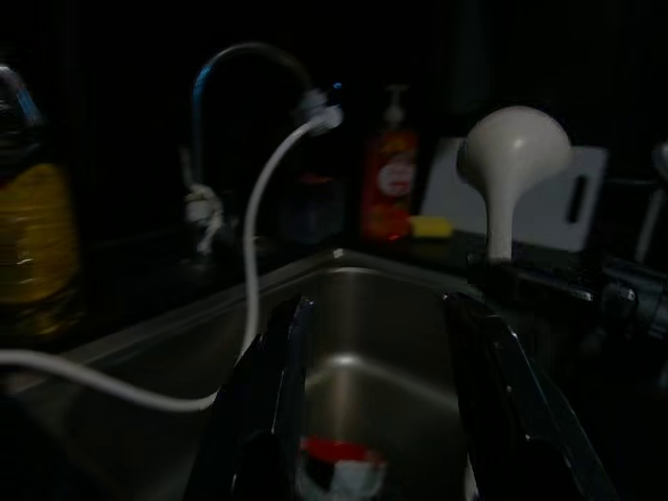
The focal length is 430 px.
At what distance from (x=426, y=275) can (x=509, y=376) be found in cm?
63.7

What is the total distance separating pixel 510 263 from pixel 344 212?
620mm

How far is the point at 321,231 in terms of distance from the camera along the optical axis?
782 mm

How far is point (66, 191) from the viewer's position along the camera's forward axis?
41.9 cm

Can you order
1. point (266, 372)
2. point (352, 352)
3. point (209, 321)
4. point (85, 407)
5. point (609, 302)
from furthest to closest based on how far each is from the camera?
point (352, 352) > point (209, 321) > point (85, 407) > point (609, 302) > point (266, 372)

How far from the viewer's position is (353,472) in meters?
0.470

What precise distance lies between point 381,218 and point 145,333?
0.448 m

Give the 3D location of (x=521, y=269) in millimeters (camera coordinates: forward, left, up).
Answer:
(210, -92, -10)

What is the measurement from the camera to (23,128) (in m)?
0.367

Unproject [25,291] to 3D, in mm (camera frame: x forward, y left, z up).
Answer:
(411, 303, -42)

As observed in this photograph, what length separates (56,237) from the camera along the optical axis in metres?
0.420

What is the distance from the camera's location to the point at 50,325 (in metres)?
0.426

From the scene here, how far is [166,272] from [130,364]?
0.486 ft

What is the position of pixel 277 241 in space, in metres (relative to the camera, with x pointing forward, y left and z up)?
(0.722, 0.101, 0.012)

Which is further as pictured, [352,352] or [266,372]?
[352,352]

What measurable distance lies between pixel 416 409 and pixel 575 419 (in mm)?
652

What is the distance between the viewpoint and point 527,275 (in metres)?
0.206

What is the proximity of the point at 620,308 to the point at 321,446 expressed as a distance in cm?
42.9

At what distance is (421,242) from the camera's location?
0.804 m

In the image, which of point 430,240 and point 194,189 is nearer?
point 194,189

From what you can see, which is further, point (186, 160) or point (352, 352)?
point (352, 352)

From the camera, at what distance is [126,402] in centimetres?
42.5

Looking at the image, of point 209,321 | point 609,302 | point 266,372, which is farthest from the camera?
point 209,321
